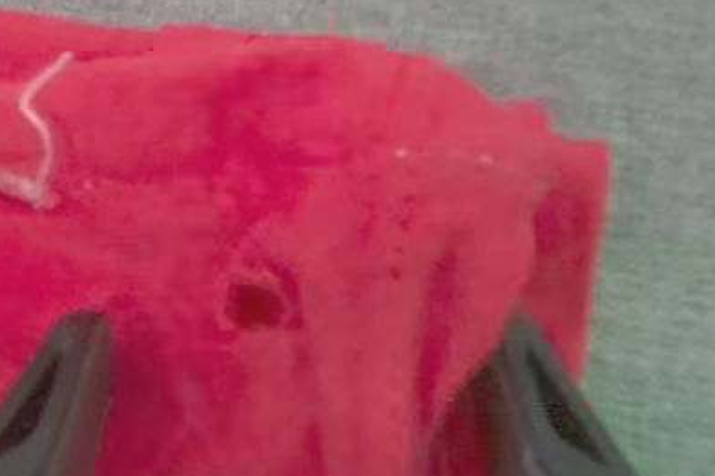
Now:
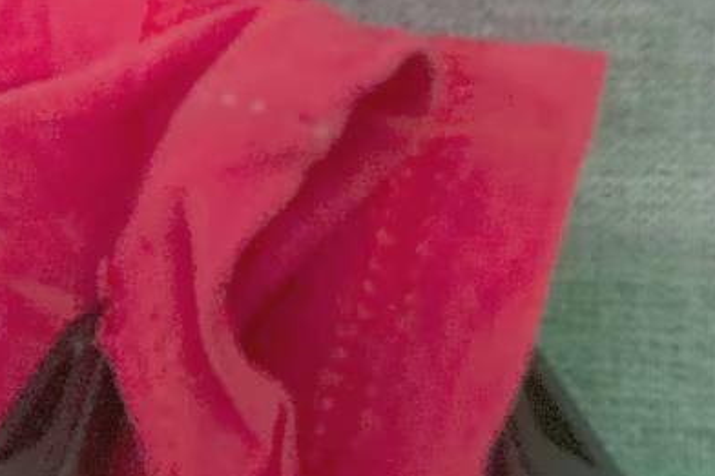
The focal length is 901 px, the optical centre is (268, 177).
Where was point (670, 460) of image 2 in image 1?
out of view
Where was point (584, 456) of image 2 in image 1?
on the gripper
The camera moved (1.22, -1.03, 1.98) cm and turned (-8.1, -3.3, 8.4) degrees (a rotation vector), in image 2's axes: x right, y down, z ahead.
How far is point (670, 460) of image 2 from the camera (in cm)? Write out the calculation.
Match in image 1: out of view, so can't triangulate
Depth ~ 8.9 cm
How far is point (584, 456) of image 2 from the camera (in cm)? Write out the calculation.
Match in image 1: it moves with the camera, so can't triangulate
Depth ~ 8.1 cm
